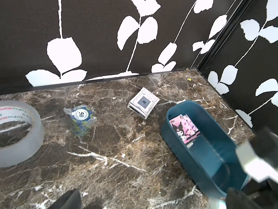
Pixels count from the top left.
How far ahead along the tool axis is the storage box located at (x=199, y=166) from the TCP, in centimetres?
17.9 centimetres.

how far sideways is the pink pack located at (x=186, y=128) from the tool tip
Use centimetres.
7.9 centimetres right.

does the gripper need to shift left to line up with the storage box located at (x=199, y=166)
No.

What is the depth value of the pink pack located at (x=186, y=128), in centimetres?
38.3 centimetres.

